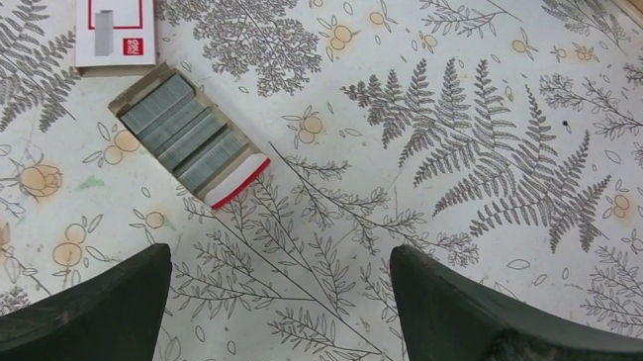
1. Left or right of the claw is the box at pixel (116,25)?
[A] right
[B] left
[B] left
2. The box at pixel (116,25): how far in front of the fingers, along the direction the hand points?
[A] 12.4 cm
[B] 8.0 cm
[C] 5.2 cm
[A] 12.4 cm
